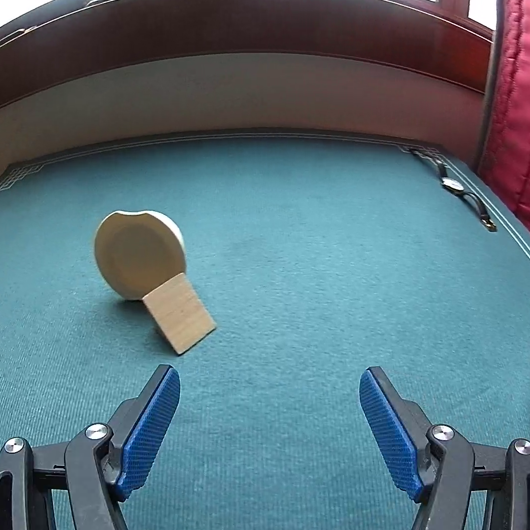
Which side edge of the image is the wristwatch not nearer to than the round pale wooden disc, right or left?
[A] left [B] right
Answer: [A] left
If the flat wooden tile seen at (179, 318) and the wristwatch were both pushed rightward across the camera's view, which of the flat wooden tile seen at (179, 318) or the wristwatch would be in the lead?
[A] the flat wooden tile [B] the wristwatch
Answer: [B] the wristwatch
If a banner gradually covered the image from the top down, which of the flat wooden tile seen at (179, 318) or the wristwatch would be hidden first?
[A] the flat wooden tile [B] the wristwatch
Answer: [B] the wristwatch
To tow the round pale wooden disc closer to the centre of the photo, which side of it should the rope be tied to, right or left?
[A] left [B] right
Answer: [B] right
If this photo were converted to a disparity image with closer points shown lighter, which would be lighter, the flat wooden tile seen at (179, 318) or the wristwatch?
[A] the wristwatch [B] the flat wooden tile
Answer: [B] the flat wooden tile
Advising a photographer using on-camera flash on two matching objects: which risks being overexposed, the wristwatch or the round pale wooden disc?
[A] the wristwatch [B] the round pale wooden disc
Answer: [B] the round pale wooden disc
